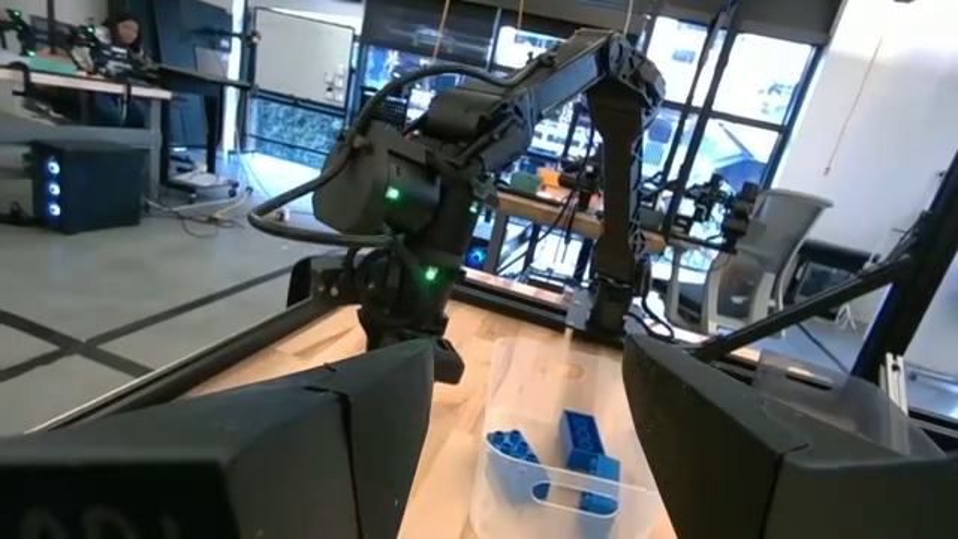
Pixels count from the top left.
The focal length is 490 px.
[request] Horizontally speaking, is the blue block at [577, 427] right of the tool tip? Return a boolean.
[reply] True
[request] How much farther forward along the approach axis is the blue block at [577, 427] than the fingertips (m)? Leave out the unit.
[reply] 0.296
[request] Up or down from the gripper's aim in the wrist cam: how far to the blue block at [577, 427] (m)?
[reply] down: 0.245
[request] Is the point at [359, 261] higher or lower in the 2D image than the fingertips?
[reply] Higher
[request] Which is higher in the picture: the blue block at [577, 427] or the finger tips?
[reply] The finger tips
